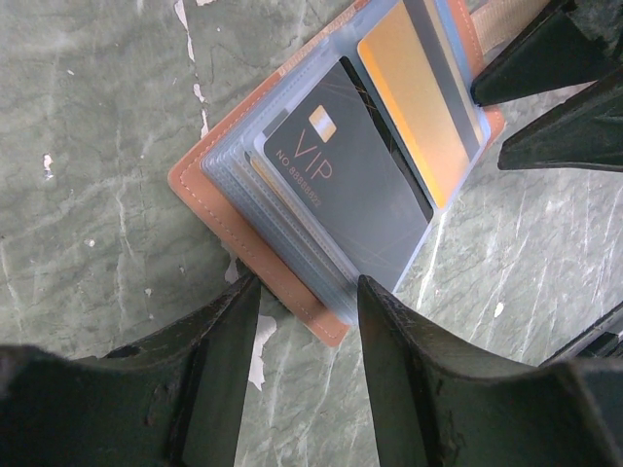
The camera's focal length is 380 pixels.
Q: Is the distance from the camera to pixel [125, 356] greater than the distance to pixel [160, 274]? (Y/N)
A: N
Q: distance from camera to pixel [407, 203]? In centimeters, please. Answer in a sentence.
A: The estimated depth of pixel [407, 203] from the camera is 16.7 centimeters.
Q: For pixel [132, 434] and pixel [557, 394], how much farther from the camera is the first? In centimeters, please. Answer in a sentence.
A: Along the optical axis, pixel [132, 434] lies beyond pixel [557, 394] by 2.2 centimeters.
